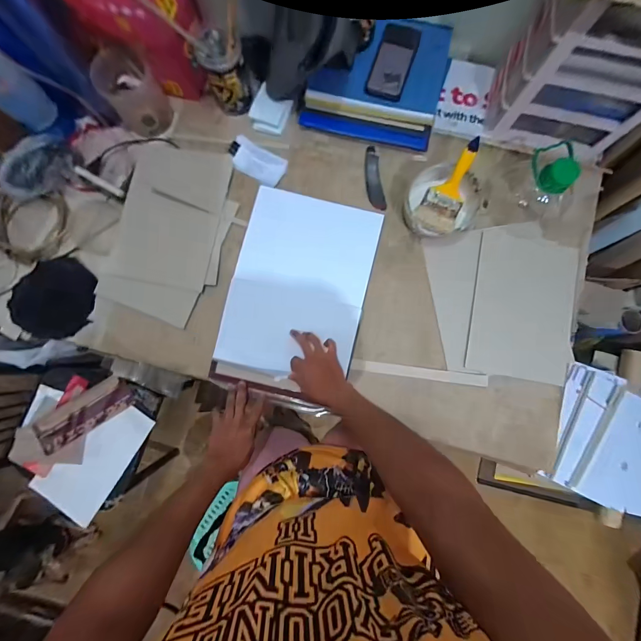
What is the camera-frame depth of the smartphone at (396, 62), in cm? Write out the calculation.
Opposite edges: (406, 25), (380, 98)
Actual size parallel to the image plane ≈ 16.5 cm
Size in the image = sqrt((406 - 380)^2 + (98 - 25)^2) = 77 px
Focal length ≈ 310 px
Distance = focal length * actual size / size in the image = 310 * 16.5 / 77 = 66.4 cm
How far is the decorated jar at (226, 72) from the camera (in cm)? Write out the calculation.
Opposite edges: (205, 29), (244, 114)
Actual size parallel to the image plane ≈ 19.5 cm
Size in the image = sqrt((244 - 205)^2 + (114 - 29)^2) = 94 px
Distance = focal length * actual size / size in the image = 310 * 19.5 / 94 = 64.3 cm
